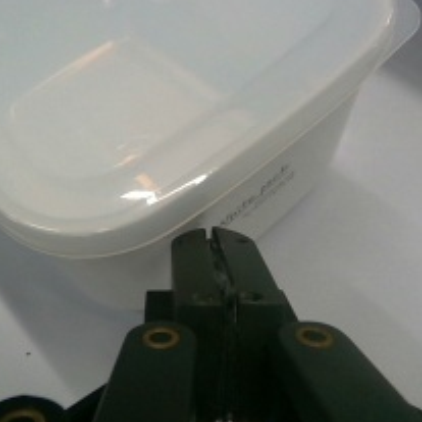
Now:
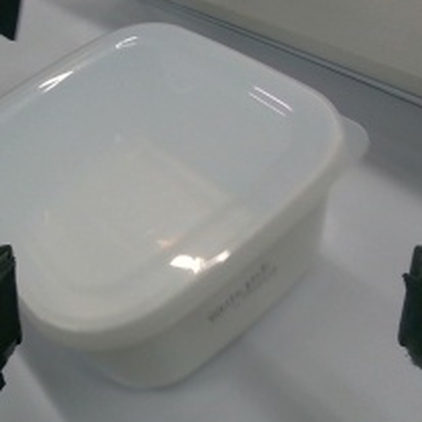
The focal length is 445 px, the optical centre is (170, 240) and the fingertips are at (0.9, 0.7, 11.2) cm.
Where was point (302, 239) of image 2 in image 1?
[323, 142]
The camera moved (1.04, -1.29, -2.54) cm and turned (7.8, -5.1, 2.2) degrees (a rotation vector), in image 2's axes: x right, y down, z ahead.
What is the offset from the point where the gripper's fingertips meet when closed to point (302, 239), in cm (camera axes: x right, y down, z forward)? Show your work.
Match in image 1: (323, 142)
Lens distortion: small
With the camera's turn undone = (323, 142) rotated by (-7.8, 5.1, -2.2) degrees = (362, 195)
Shift in x = 362 - 302 = 60 px
Pixels from centre = 362 - 170 = 192 px
Depth = (focal length · move right - pixels from centre · move ahead) / shift = (445 · 1.04 - 192 · (-2.54)) / 60 = (462.8 - (-487.68)) / 60 = 950.48 / 60 = 15.8 cm
Right of the camera = (x - centre x) · depth / focal length = (302 - 170) · 15.8 / 445 = 4.7 cm
Down from the camera = (y - centre y) · depth / focal length = (239 - 240) · 15.8 / 445 = 0.0 cm
From the fingertips = (right, down, depth) - fingertips = (4.7, 0.0, 15.8) - (0.9, 0.7, 11.2) = (3.8, -0.7, 4.6) cm
Between the fingers? no
